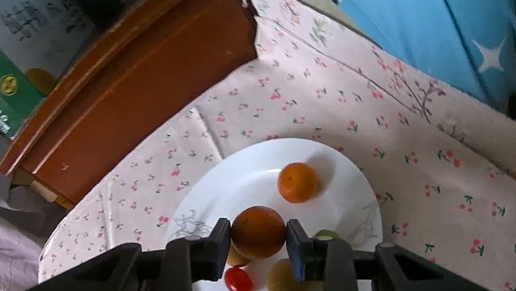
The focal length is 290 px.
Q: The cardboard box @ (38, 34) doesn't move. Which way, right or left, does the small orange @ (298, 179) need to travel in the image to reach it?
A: left
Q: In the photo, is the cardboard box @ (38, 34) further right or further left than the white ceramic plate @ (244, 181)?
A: left
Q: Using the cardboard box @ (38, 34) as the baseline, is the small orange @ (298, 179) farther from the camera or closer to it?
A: closer
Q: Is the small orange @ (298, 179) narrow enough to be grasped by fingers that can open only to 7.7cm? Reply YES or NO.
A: YES.
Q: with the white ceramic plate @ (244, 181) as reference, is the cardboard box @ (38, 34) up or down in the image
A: up
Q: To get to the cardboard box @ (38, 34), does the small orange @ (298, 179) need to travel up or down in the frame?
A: up
